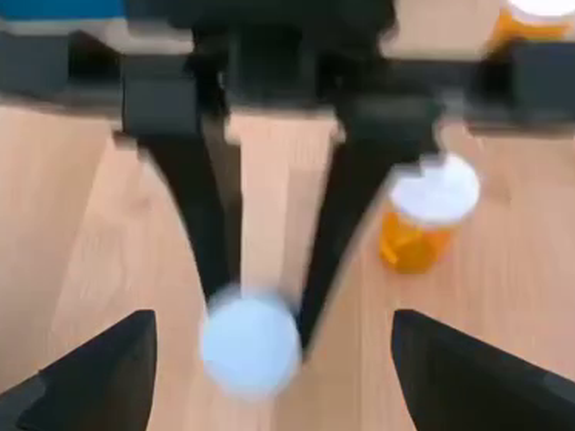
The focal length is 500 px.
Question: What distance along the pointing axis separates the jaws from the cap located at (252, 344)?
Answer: 18 mm

